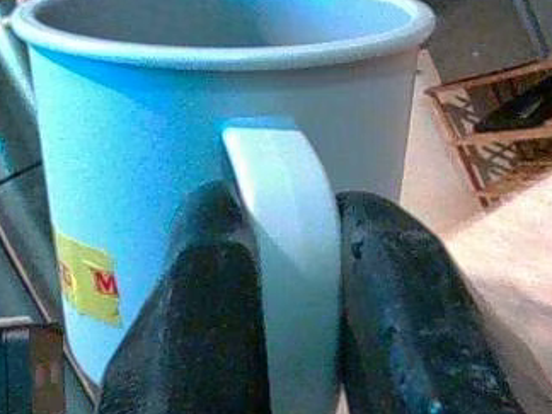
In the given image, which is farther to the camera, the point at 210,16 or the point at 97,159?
the point at 210,16

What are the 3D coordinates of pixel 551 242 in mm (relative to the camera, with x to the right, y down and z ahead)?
(129, 17, 332)

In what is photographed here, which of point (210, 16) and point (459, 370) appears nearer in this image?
point (459, 370)

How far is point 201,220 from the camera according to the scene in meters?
0.08

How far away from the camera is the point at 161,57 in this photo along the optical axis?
0.334 feet

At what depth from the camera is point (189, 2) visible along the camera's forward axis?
0.17 m

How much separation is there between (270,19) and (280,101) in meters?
0.07

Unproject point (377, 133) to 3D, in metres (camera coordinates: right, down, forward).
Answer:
(0.018, -0.013, 0.126)

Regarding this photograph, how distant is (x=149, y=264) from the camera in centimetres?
12.0

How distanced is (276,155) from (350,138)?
0.091ft

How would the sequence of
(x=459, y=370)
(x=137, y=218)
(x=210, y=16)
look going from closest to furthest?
1. (x=459, y=370)
2. (x=137, y=218)
3. (x=210, y=16)

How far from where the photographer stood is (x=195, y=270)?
0.07 meters

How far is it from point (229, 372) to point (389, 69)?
72mm

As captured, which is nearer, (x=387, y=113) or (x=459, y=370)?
(x=459, y=370)

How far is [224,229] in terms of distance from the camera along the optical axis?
8.0 centimetres

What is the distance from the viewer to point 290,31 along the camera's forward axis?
0.556 feet

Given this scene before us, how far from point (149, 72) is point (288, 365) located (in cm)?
4.9

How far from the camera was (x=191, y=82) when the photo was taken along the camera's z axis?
0.10m

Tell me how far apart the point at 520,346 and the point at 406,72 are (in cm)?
6.9

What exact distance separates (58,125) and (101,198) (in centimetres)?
1.6

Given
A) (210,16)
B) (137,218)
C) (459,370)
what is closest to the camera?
(459,370)

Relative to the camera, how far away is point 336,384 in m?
0.09

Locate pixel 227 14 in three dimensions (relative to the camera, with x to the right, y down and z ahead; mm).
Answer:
(-12, -48, 170)
